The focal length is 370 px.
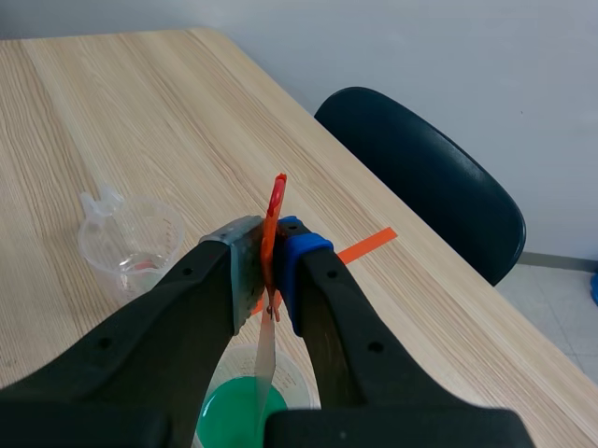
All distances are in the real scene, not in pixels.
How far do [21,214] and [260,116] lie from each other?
1.292 ft

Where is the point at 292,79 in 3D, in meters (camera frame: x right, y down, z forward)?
(-0.030, -0.369, 0.945)

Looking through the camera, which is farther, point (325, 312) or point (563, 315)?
point (563, 315)

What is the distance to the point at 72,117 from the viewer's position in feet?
1.83

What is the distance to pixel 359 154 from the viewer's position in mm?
669

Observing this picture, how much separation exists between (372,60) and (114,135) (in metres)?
0.64

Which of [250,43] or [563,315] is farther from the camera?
[563,315]

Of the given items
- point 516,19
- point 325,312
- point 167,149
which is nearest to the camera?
point 325,312

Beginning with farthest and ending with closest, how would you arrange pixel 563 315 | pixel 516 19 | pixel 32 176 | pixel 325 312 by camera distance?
pixel 563 315
pixel 516 19
pixel 32 176
pixel 325 312

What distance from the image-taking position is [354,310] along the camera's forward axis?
0.07m

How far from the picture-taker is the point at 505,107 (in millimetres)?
1020

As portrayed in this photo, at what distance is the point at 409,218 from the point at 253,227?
490 mm

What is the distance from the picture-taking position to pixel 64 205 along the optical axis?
0.45 m

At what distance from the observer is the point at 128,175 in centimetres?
50.7

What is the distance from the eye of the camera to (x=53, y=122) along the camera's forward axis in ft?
1.78

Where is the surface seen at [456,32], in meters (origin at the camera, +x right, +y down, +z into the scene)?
(0.361, -0.453, 0.861)

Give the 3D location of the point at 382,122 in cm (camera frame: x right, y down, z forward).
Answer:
(13.9, -17.7, 65.1)

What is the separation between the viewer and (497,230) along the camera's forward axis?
539 millimetres

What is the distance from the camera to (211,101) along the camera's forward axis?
662 millimetres

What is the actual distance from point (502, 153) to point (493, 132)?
10.2 centimetres

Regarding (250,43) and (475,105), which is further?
(475,105)

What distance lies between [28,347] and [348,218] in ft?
1.32

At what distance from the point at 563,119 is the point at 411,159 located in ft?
2.43
